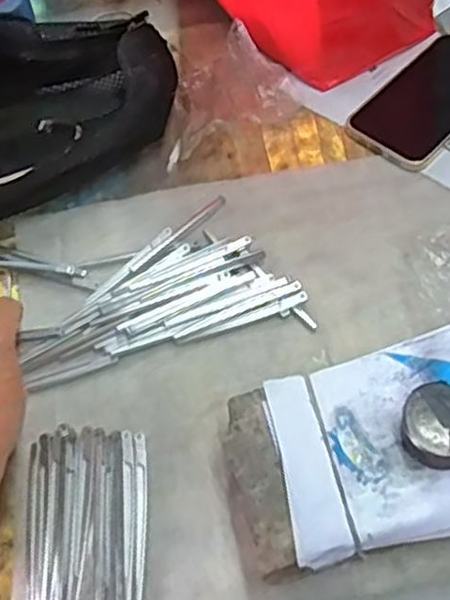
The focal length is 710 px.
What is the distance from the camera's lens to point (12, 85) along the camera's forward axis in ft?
1.90

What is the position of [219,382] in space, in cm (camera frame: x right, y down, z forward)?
(-0.3, 4.8, 45.9)

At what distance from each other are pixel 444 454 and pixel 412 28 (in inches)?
14.64

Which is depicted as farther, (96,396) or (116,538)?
(96,396)

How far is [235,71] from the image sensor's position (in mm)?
565

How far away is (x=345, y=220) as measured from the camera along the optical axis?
1.654ft

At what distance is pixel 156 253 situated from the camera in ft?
1.64

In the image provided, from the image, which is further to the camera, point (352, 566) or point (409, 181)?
point (409, 181)

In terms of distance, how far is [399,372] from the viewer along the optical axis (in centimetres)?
40.6

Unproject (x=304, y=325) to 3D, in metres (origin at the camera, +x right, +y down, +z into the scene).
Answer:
(0.052, 0.014, 0.472)

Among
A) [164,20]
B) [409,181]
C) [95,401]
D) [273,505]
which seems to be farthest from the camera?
[164,20]

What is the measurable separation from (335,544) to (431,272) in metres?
0.18

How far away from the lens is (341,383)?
0.41 metres

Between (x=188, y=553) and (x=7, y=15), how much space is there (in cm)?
39.7

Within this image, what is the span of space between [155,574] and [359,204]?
268 millimetres

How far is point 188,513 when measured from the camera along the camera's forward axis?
0.43m

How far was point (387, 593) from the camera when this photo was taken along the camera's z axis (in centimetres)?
39.2

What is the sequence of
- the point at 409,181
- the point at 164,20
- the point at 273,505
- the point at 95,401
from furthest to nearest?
the point at 164,20
the point at 409,181
the point at 95,401
the point at 273,505

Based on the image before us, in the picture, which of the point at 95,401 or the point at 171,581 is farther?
the point at 95,401

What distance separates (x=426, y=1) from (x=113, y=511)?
18.31 inches

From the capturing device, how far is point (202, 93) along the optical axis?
558mm

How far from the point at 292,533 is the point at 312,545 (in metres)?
0.01

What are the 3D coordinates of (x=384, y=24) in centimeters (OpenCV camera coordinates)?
(13.3, -22.8, 55.6)
